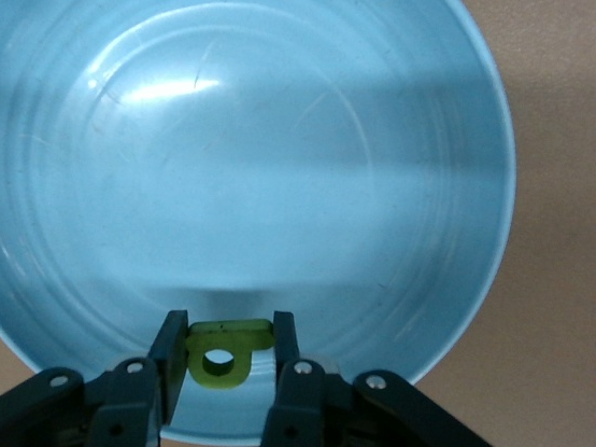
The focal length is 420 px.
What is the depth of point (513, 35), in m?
0.148
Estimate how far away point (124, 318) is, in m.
0.178
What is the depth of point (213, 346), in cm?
14.9
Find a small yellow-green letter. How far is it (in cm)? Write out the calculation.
Position in the image: (222, 349)
Edge pixels: (229, 321), (233, 388)
Apparent size = √((233 − 229)² + (388 − 321)²) = 67 px
Real size ≈ 2.5 cm
Distance from the camera = focal length × real size / apparent size = 420 × 2.5 / 67 = 15.7 cm
